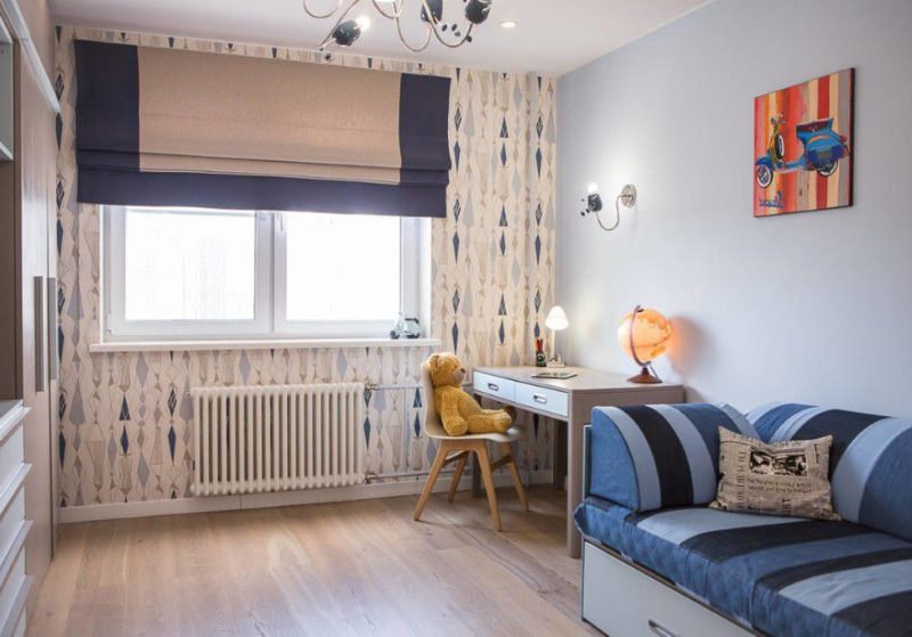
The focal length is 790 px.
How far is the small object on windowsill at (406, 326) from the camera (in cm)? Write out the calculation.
Edges: (389, 331), (422, 331)
True size ≈ 18.9 cm
Size in the image = 422 − 389 = 33 px
Depth = focal length × true size ÷ size in the image = 790 × 18.9 ÷ 33 = 452.5 cm
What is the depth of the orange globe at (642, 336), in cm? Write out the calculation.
Edges: (644, 308), (644, 364)
True size ≈ 26.2 cm
Size in the image = 364 − 308 = 56 px
Depth = focal length × true size ÷ size in the image = 790 × 26.2 ÷ 56 = 369.6 cm
